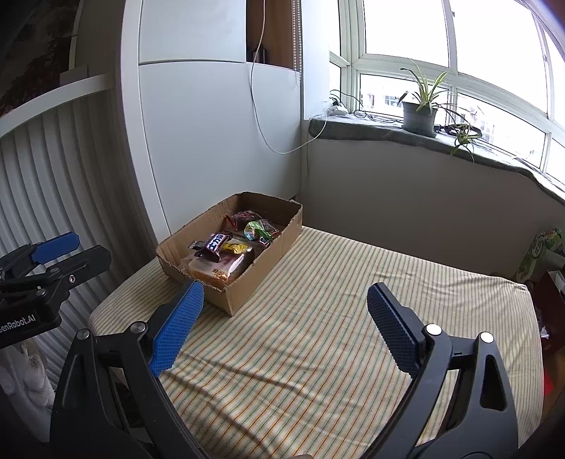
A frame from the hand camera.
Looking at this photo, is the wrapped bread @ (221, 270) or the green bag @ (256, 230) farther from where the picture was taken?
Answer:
green bag
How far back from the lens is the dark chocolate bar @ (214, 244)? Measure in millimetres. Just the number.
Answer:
336
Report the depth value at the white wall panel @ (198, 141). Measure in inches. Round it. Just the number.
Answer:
17
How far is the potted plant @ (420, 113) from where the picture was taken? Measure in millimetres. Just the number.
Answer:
593
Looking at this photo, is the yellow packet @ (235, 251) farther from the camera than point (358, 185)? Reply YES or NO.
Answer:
NO.
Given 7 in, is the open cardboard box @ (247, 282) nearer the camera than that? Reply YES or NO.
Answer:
NO.
